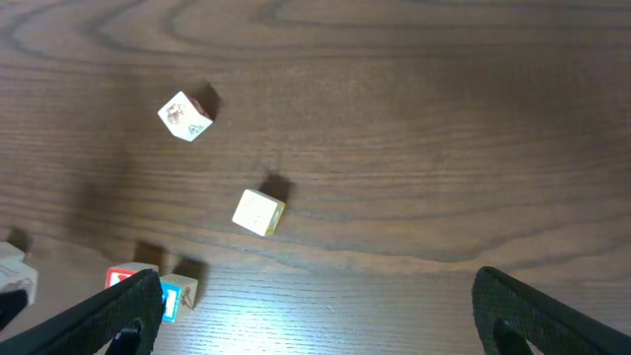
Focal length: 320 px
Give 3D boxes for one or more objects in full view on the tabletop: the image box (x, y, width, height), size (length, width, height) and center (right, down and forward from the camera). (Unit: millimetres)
white cube: [233, 189, 52, 48]; [34, 32, 30]; [-46, 30, 277] mm
white cube: [158, 92, 55, 50]; [33, 32, 30]; [-118, -56, 297] mm

